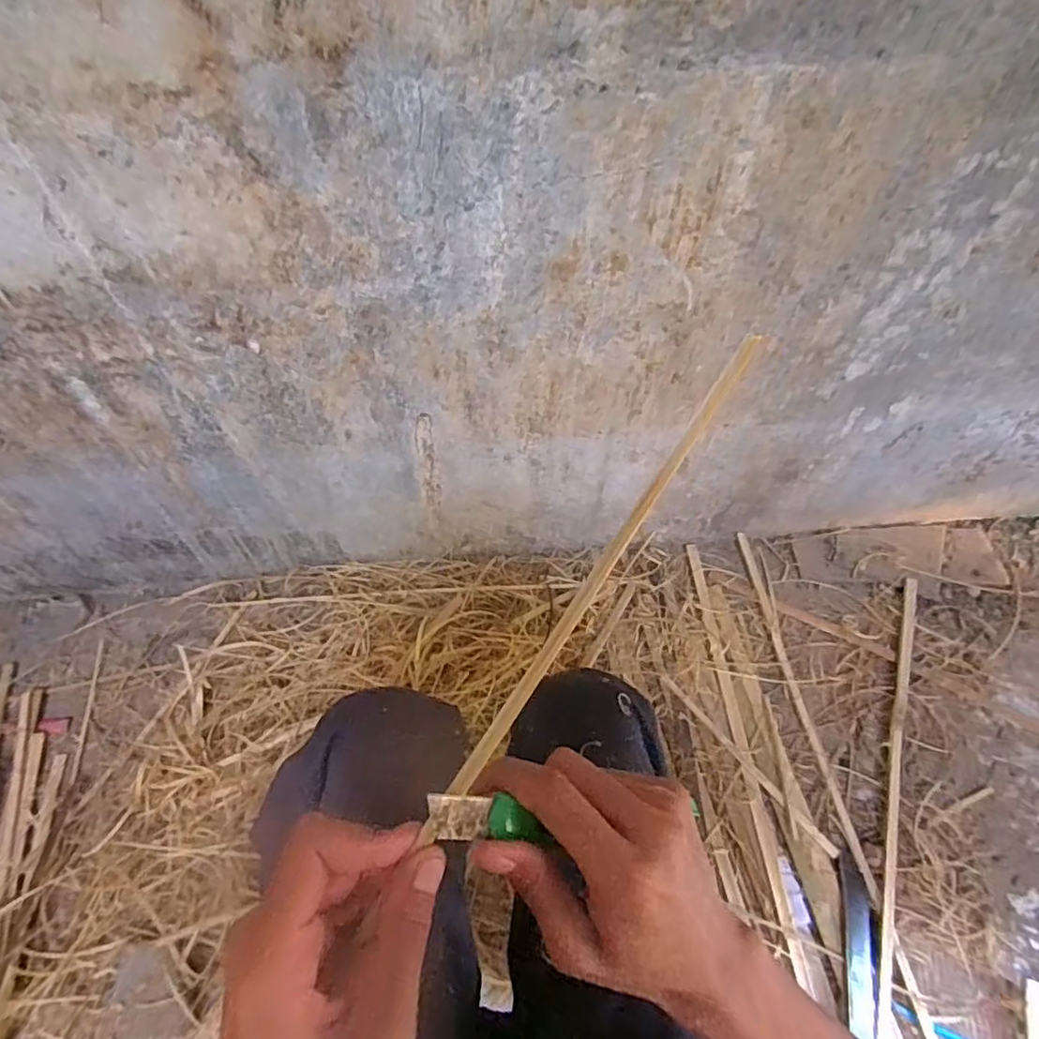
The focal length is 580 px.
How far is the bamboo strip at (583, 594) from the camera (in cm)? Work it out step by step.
Opposite edges: (763, 336), (444, 839)
True size ≈ 25.5 cm
Size in pixels = sqrt((763 - 444)^2 + (839 - 336)^2) = 596 px
Distance = focal length * true size / size in pixels = 580 * 25.5 / 596 = 24.8 cm
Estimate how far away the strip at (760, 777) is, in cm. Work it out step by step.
Opposite edges: (660, 675), (838, 856)
True size ≈ 39.3 cm
Size in pixels = sqrt((838 - 660)^2 + (856 - 675)^2) = 254 px
Distance = focal length * true size / size in pixels = 580 * 39.3 / 254 = 89.7 cm
